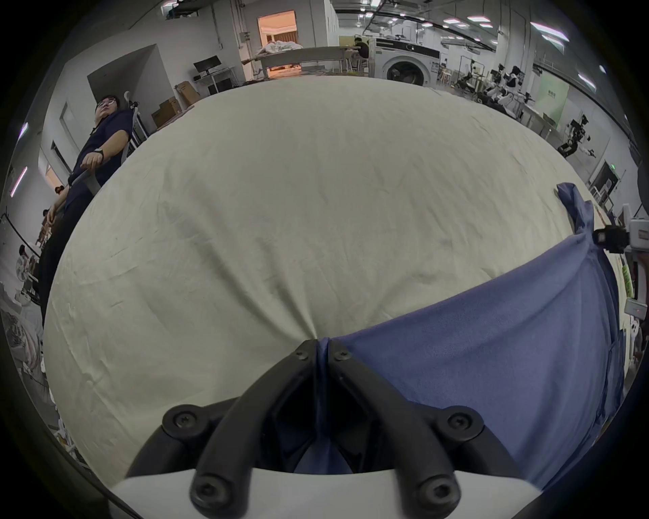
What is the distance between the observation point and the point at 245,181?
0.532 feet

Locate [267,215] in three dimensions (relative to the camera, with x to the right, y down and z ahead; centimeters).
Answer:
(-4.5, -3.5, 14.3)

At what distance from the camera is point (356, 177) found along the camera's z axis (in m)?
0.157

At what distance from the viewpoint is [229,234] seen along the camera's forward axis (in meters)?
0.137

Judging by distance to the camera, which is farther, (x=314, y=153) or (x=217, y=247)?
(x=314, y=153)

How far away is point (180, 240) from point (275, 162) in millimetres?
117

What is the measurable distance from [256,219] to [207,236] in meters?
0.043

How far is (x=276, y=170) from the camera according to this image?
0.166m

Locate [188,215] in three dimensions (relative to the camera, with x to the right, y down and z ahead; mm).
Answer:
(-128, -42, 146)

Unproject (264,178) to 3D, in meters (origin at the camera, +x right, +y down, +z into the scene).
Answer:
(-0.056, -0.076, 0.162)

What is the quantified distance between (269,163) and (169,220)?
118 millimetres

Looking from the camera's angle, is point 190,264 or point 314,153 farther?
point 314,153

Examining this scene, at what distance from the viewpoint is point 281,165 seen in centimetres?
17.1

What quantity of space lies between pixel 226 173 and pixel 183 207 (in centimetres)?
5.7

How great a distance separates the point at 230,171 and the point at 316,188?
0.102 m

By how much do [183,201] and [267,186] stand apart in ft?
0.320

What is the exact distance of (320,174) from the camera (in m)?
0.159

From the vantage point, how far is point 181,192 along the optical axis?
0.166m

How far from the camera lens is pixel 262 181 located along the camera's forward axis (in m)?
0.160

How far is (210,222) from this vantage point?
0.141 metres
